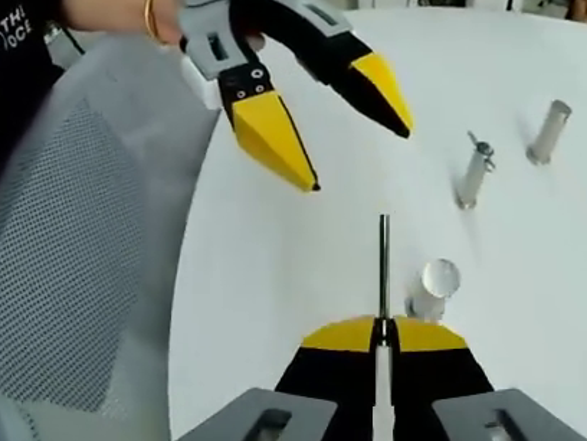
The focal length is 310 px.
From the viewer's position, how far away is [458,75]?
0.959ft

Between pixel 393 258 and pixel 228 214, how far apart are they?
0.142m

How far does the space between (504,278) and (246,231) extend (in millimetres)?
199

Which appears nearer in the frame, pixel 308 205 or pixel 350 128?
pixel 308 205

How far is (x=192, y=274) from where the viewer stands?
239 millimetres

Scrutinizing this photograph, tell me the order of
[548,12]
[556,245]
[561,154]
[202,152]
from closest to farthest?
[556,245] → [561,154] → [202,152] → [548,12]

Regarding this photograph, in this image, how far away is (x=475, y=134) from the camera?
0.243m

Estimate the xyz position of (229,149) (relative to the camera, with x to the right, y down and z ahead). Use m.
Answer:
(-0.068, -0.071, 0.305)

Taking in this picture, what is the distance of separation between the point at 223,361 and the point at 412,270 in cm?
14.8

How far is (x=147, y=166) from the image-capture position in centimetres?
28.3

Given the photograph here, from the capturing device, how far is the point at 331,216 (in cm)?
23.5

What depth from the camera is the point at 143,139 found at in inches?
10.85

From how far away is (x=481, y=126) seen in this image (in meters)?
0.246

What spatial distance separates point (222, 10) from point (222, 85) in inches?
2.29

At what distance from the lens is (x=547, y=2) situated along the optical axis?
3.885 ft

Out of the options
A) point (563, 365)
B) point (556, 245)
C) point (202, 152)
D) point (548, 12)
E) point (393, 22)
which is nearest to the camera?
point (563, 365)

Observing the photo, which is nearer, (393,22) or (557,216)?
(557,216)

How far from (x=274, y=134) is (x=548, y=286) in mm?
209

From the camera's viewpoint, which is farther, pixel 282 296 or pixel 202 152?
pixel 202 152

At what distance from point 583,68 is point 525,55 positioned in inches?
4.33

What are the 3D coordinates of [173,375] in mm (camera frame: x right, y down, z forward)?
(-97, 117, 199)

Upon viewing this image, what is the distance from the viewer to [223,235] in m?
0.251

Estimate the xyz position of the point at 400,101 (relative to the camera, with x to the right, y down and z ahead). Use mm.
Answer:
(51, -58, 134)
